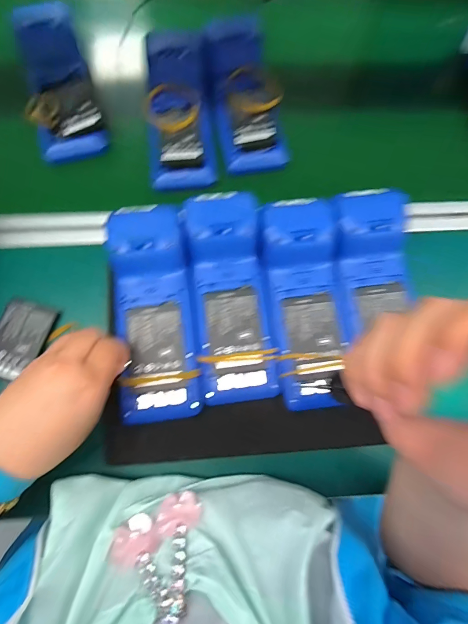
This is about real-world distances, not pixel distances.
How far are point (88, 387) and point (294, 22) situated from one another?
72.1 cm

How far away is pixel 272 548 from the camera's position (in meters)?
0.232

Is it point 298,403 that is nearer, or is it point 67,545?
point 67,545

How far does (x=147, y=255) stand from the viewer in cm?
34.8

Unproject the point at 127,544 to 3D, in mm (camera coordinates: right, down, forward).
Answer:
(-80, 176, 252)

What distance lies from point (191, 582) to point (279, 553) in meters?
0.062

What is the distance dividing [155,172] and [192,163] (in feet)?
0.159

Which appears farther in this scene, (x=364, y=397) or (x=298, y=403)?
(x=298, y=403)

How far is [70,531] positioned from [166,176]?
0.378 metres

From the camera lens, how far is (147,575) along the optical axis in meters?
0.235

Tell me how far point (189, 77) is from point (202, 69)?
2.1 cm

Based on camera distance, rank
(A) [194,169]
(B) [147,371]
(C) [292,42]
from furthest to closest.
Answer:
(C) [292,42]
(A) [194,169]
(B) [147,371]

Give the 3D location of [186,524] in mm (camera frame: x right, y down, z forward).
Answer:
(-38, 169, 265)

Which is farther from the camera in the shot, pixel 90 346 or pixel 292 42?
pixel 292 42

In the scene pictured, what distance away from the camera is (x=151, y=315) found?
355 mm

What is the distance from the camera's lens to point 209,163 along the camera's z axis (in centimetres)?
42.3

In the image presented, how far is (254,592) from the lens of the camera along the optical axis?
21.1 cm

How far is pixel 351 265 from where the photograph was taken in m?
0.375

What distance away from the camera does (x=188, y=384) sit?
0.341 meters

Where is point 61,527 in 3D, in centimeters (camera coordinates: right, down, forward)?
(-13.8, 17.2, 26.6)

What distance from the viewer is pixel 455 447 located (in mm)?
166

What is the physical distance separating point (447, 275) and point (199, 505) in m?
0.393

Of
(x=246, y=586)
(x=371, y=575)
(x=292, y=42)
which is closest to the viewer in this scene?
(x=246, y=586)
